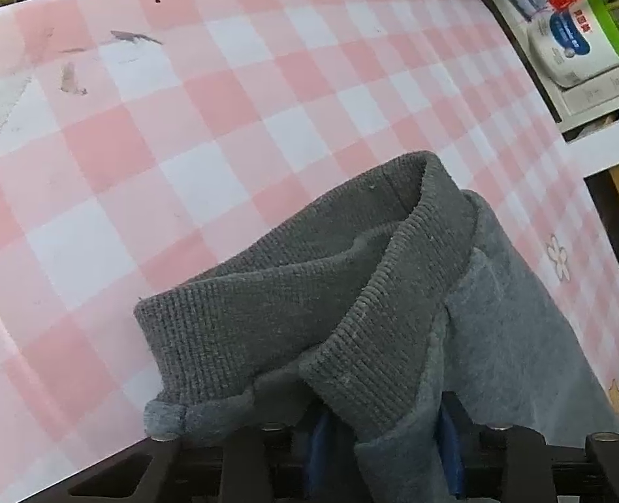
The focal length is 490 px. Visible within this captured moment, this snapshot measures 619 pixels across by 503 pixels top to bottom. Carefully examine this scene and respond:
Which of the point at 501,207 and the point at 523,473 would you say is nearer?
the point at 523,473

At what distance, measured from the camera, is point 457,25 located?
1.170ft

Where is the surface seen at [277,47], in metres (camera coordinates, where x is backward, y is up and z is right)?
(-0.212, 0.094, -0.017)

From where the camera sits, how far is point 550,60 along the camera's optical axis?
0.46 m

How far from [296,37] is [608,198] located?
0.45 meters

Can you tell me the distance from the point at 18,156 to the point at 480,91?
1.037 ft

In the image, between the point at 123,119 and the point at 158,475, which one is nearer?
the point at 158,475

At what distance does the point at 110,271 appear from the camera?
0.14m

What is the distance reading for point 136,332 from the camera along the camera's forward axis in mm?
138

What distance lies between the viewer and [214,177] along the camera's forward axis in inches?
6.76

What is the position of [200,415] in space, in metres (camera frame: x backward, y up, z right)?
(-0.106, -0.037, -0.026)

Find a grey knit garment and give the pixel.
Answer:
(326, 294)

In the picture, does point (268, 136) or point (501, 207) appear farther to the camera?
point (501, 207)

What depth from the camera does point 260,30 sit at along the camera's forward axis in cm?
20.9

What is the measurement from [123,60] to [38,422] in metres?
0.12

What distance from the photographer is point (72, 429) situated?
0.382 feet

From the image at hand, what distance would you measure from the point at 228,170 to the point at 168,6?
78mm

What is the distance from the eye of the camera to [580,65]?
17.53 inches

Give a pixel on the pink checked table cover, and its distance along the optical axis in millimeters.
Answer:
(130, 131), 155 millimeters
